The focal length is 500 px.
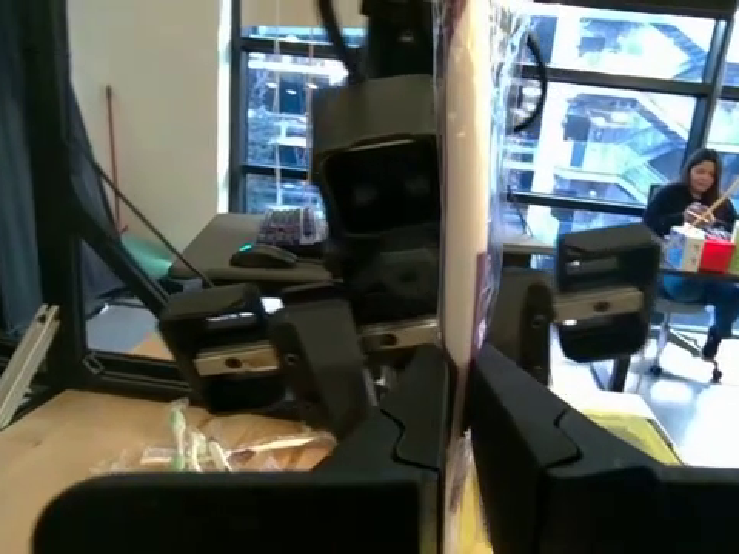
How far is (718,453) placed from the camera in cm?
205.1

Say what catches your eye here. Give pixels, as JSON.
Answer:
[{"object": "seated person", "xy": [695, 193]}]

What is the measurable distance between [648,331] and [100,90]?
12.861 ft

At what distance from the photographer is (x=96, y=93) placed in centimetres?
341.2

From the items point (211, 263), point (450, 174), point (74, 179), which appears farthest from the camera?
point (211, 263)

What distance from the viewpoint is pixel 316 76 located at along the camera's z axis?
338.4 centimetres

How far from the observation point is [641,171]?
3.234 meters

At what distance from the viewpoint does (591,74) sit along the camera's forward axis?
3180mm

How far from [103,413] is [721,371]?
333.7 cm

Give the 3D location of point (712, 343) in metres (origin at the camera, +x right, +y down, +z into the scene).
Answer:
(2.096, 0.411, 2.854)

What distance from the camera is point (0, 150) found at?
93.71 inches

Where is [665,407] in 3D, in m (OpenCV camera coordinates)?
(1.526, 0.671, 2.425)

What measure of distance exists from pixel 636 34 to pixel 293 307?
3.762 metres

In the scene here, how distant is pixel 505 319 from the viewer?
0.161 metres

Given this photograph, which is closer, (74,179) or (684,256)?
(74,179)

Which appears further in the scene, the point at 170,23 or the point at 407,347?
the point at 170,23

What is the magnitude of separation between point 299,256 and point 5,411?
0.592 metres

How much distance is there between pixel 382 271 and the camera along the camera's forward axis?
189 mm
